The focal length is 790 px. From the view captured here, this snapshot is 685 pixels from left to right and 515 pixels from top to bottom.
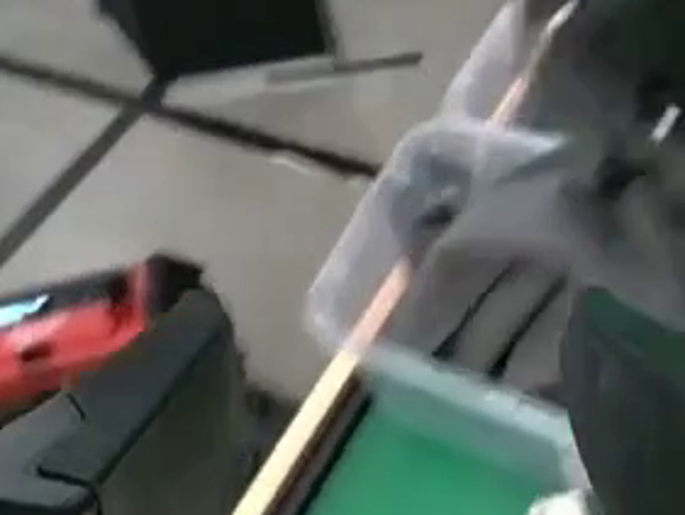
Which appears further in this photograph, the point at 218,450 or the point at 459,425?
the point at 459,425

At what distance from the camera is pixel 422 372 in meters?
0.439

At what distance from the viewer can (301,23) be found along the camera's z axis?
195.1 cm

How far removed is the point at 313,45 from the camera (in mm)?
2004

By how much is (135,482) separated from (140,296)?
123.8cm

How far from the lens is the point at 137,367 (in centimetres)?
8.0

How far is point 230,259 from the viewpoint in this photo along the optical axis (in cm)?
178.9

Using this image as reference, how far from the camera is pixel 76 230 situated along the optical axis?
1930 millimetres

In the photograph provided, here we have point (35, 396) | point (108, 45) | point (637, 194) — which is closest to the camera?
point (637, 194)

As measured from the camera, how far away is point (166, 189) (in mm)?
1965

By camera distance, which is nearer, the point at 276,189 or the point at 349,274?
the point at 349,274

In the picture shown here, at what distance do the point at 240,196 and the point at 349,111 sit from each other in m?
0.357

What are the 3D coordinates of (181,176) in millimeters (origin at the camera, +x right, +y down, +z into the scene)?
(-408, -205, 1981)

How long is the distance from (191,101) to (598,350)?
2151 mm

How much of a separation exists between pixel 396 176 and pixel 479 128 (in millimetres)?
68

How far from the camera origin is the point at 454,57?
203.3cm

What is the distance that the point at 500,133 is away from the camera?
21.43 inches

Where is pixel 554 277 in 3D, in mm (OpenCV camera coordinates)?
(126, 11, 474)

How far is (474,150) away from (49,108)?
1.977 metres

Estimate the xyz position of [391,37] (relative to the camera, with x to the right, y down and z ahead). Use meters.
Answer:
(0.133, -0.603, 2.131)

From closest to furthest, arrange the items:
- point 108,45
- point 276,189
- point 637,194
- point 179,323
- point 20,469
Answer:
point 20,469, point 179,323, point 637,194, point 276,189, point 108,45

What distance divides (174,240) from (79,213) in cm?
29.5

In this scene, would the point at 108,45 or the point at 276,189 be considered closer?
the point at 276,189
